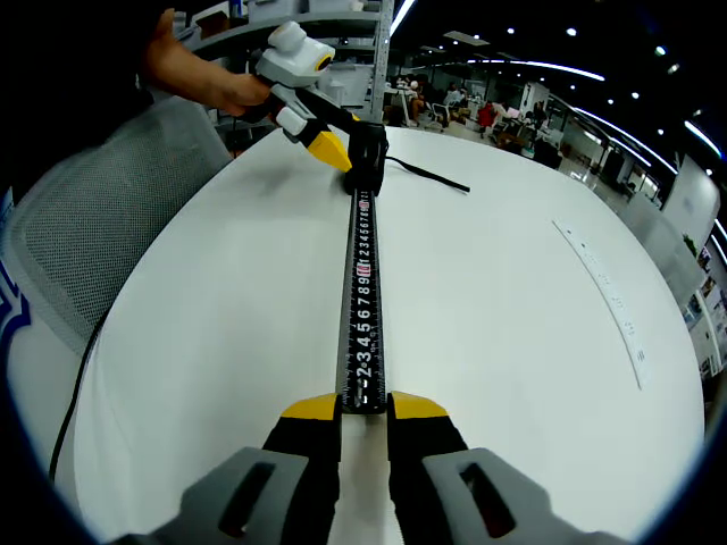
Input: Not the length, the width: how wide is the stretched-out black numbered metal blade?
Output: 2.5 centimeters
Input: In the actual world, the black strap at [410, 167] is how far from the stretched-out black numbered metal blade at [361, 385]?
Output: 33.7 centimeters
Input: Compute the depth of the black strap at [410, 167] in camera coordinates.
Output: 35.0 centimeters
